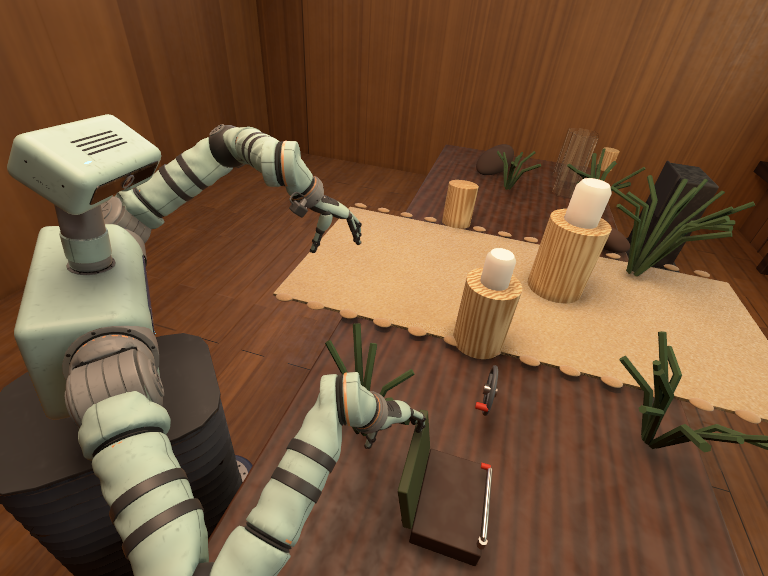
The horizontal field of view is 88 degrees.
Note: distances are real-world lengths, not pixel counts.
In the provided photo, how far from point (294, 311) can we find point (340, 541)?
1.792 meters

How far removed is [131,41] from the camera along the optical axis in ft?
9.132

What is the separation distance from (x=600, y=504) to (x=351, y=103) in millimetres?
4227

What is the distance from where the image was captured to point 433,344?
1.210 meters

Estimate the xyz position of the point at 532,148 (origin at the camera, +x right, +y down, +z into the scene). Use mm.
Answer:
(1473, -1384, 3962)

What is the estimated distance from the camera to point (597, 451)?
95.9cm

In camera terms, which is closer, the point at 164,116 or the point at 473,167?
the point at 473,167

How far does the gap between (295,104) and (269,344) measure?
10.570ft

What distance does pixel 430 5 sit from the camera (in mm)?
3546

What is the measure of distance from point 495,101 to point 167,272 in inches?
127.50

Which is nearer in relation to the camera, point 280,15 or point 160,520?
point 160,520

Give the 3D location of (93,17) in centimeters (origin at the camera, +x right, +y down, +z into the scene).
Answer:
(-182.1, -169.6, 250.4)

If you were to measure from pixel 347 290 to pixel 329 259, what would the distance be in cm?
20.4

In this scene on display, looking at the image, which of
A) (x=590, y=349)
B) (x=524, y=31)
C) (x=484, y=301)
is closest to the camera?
(x=484, y=301)

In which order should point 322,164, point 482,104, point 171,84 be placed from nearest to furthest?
1. point 171,84
2. point 482,104
3. point 322,164

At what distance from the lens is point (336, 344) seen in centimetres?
118.2

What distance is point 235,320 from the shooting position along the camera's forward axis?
92.98 inches

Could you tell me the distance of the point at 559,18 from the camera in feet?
10.949

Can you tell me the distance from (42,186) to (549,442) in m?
1.083

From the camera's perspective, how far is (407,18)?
365.2cm

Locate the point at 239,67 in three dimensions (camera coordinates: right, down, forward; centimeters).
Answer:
(-142.2, -216.9, 392.9)

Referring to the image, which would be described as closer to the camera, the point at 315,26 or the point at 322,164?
the point at 315,26

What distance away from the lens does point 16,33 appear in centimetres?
214.4
